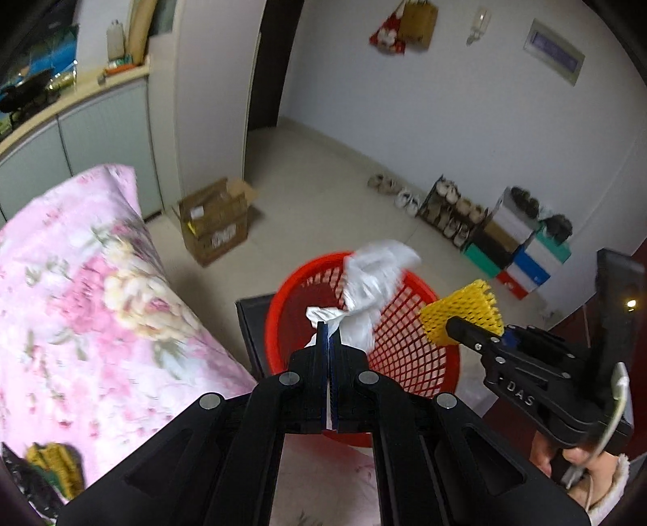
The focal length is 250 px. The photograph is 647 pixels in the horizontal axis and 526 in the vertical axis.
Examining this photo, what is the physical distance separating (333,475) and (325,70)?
220.3cm

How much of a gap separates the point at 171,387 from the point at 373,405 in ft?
0.489

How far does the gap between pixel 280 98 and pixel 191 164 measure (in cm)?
158.5

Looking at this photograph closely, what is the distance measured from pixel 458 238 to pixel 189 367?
64.96 inches

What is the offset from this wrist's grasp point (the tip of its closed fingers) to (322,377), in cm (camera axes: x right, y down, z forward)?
(0.0, 0.3, -4.9)

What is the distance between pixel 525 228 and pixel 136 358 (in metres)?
1.733

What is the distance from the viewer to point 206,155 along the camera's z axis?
2.652ft

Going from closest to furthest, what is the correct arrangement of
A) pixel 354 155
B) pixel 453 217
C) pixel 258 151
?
pixel 453 217
pixel 258 151
pixel 354 155

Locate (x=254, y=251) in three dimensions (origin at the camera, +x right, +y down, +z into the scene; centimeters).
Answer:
(-31.0, -7.8, 110.6)

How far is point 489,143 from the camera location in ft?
3.881

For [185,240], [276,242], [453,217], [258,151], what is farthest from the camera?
[258,151]

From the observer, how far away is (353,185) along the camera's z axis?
5.389ft

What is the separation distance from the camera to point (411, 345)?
12.14 inches

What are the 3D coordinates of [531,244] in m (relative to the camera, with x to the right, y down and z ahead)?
(1.317, -0.151, 1.161)

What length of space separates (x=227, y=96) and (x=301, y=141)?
52.38 inches

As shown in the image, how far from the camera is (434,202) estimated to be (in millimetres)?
1473

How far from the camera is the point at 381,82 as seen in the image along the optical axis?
4.475ft

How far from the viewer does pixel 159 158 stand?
2.637ft

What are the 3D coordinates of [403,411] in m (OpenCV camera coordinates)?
(0.023, 0.041, 0.060)

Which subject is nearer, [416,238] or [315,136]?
[416,238]

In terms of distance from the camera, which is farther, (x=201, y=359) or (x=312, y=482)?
(x=201, y=359)

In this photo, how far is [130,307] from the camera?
163 mm

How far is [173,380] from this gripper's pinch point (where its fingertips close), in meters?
0.118

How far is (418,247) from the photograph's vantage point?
1.400 metres

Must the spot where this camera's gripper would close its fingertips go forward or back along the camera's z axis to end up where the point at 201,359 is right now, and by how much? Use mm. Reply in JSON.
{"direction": "forward", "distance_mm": 37}

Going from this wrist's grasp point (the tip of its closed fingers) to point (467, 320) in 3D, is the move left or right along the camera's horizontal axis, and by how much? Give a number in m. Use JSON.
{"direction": "right", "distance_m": 0.115}
